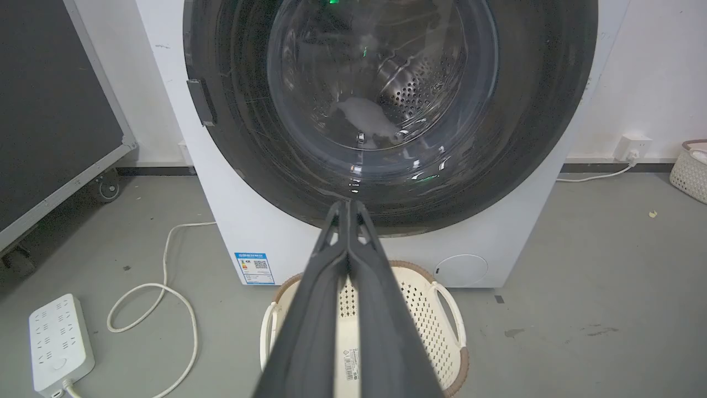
depth of the spot at x=265, y=31
[millimetres] 331 mm
I'd like the distance from the camera to the spot at x=404, y=272. [millimetres] 519 mm
Checking: how far is the spot at x=67, y=351 from my camera right now in millimetres? 507 mm
The spot at x=278, y=16 to the spot at x=67, y=351, how far in millimetres? 757 mm
Would you say the spot at x=278, y=16 or the spot at x=138, y=225 is farther from the camera? the spot at x=138, y=225
the spot at x=304, y=141 further than 800 mm from cam no
How far are the spot at x=138, y=225 and the spot at x=134, y=164 from each other in millimetres? 385 mm
depth of the spot at x=134, y=164
[millimetres] 1098 mm
